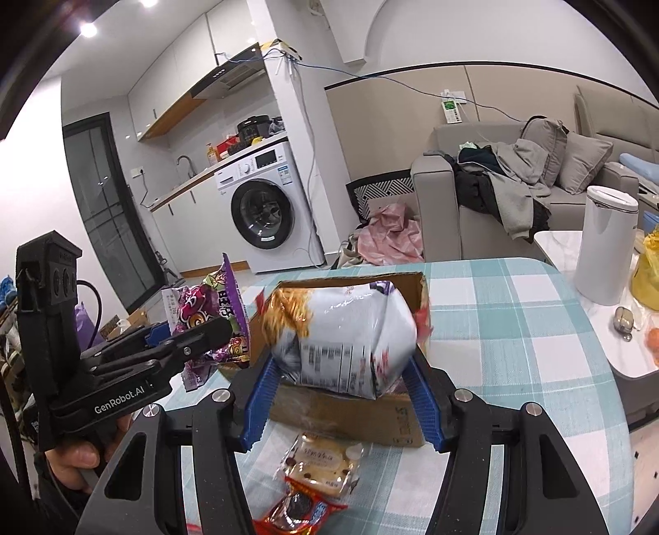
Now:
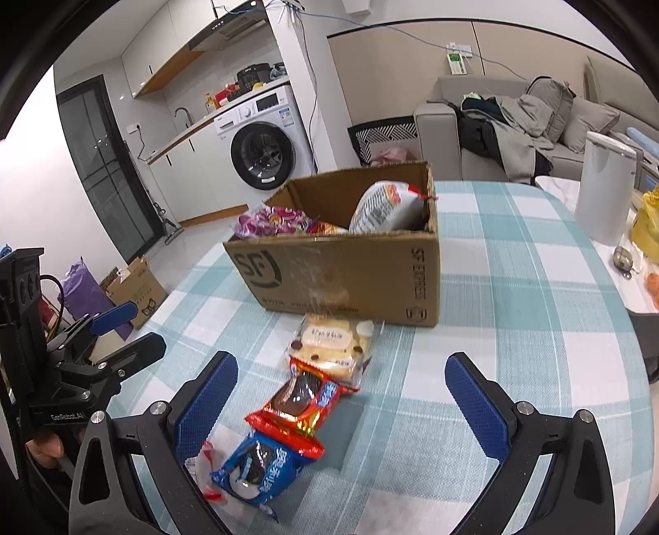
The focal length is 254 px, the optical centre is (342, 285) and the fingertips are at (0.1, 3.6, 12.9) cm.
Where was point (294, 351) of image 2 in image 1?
[289, 467]
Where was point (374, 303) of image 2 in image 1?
[362, 432]
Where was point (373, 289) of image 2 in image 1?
[360, 425]
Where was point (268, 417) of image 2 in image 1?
[267, 527]
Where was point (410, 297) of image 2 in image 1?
[395, 432]
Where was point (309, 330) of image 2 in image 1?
[302, 449]
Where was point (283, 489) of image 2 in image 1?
out of view
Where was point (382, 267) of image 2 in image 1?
[368, 415]
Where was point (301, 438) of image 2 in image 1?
out of view
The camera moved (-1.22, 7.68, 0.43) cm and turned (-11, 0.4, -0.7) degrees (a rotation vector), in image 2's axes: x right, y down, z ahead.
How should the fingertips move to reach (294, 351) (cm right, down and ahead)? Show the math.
Match in image 1: (289, 467)
Lens distortion: too large to triangulate
Depth ≈ 22.4 cm
Right of the camera ≈ -4.3 cm
Down from the camera ≈ 6.0 cm
Offset = (right, down, depth) - fingertips = (-4.3, 6.0, 22.4) - (0.1, 3.6, 12.9) = (-4.4, 2.4, 9.5) cm
Is that point where the fingertips would close? no
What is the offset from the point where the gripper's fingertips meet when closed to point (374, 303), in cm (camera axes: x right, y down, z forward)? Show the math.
Match in image 1: (362, 432)
Lens distortion: too large to triangulate
Depth ≈ 21.7 cm
Right of the camera = (x - centre x) × depth / focal length = (374 - 342) × 21.7 / 254 = 2.7 cm
Down from the camera = (y - centre y) × depth / focal length = (303 - 285) × 21.7 / 254 = 1.5 cm
Offset = (right, down, depth) - fingertips = (2.7, 1.5, 21.7) - (0.1, 3.6, 12.9) = (2.6, -2.1, 8.8) cm
Is that point where the fingertips would close? no
